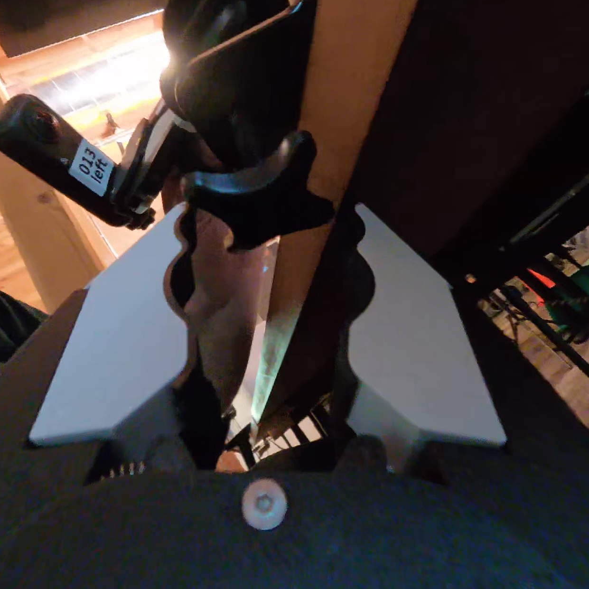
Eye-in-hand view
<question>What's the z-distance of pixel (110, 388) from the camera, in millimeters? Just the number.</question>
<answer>69</answer>
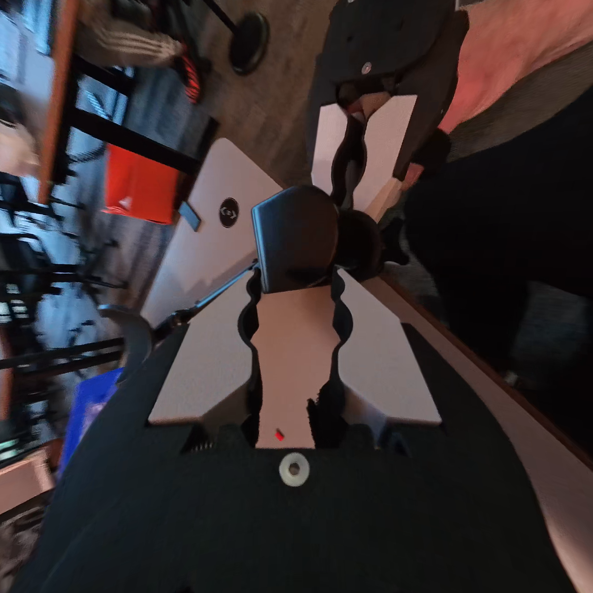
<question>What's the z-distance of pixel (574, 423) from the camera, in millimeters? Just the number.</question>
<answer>266</answer>
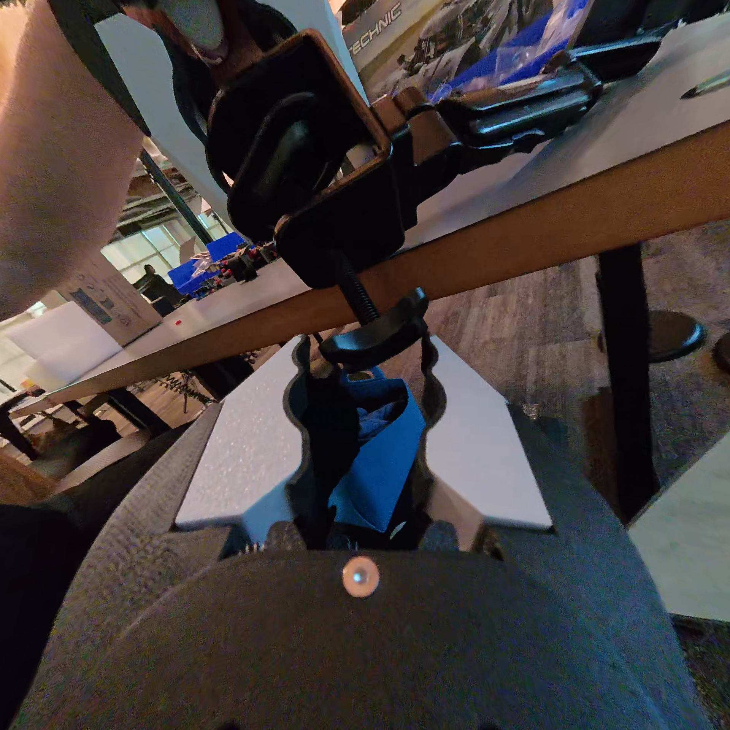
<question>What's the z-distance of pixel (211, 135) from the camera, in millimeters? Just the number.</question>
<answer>147</answer>
